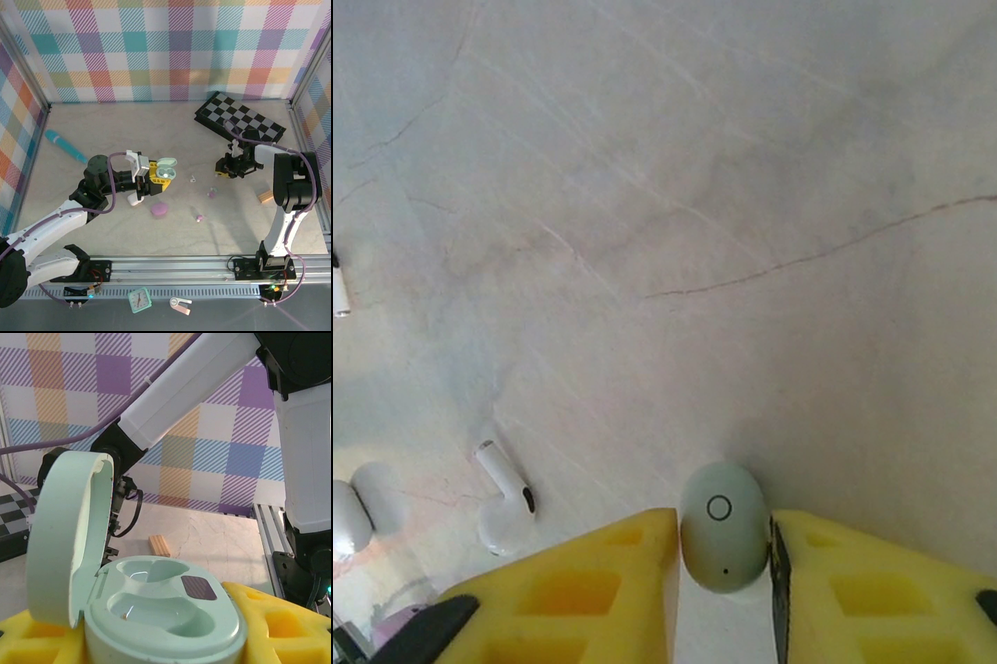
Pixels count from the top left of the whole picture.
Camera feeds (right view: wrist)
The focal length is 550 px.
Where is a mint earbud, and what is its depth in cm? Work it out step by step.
Position in the image: (722, 541)
Endpoints: (725, 460), (725, 593)
Apparent size = 593 - 460 = 133 px
Real size ~ 2.2 cm
Distance = focal length * real size / apparent size = 550 * 2.2 / 133 = 9.1 cm
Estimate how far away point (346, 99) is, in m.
0.161
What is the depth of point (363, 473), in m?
0.295
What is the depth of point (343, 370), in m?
0.255
